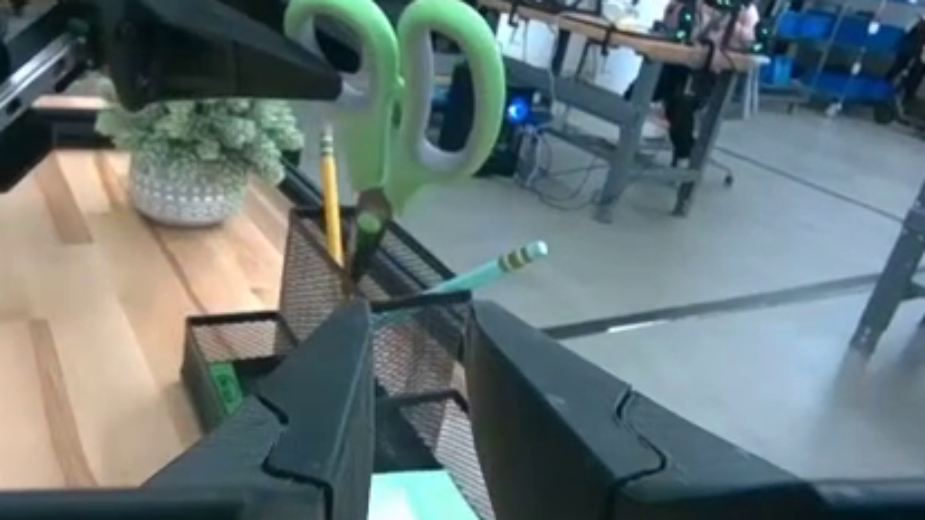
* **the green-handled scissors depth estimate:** 243 mm
